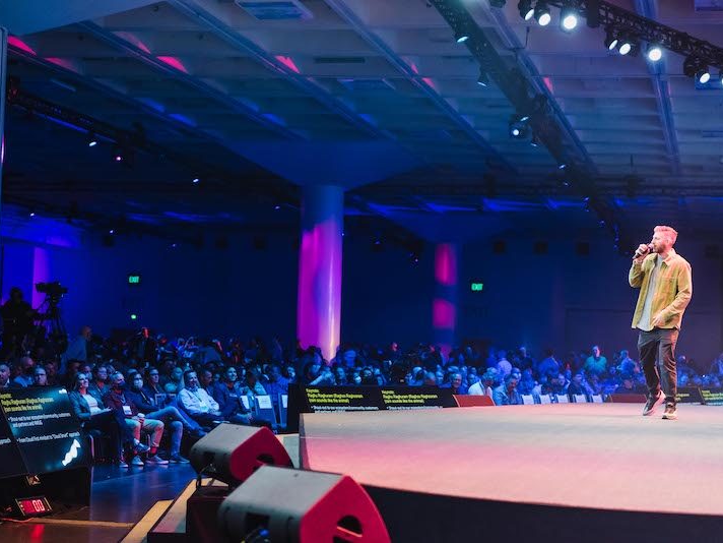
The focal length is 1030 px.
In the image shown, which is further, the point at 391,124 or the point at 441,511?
the point at 391,124

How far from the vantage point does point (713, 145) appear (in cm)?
2182

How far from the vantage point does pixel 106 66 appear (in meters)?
17.5

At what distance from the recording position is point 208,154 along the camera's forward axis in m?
25.8

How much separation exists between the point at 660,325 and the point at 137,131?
51.7 feet

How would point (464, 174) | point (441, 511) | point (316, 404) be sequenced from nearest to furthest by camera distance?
point (441, 511), point (316, 404), point (464, 174)

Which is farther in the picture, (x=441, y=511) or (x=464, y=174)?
(x=464, y=174)

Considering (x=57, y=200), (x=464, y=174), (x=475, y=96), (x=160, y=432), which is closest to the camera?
(x=160, y=432)

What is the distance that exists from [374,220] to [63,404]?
2508 centimetres

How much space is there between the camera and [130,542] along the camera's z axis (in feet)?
18.6

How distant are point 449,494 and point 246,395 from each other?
14419 millimetres

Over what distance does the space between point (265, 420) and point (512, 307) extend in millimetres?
21605

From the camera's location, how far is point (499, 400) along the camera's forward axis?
60.9 ft

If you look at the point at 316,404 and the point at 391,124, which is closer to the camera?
the point at 316,404

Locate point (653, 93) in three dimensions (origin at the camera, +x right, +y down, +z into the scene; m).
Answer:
(4.93, -3.01, 17.37)

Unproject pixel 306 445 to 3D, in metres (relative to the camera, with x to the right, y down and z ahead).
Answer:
(-0.28, 0.89, 5.24)

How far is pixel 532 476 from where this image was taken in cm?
422

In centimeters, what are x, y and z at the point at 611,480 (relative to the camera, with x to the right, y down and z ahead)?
(100, 83, 411)

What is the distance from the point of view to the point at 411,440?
588 cm

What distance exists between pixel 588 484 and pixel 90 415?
11093 mm

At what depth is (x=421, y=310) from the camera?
38.8 m

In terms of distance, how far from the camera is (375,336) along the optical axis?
39247 mm

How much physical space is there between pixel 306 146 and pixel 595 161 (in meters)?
6.90
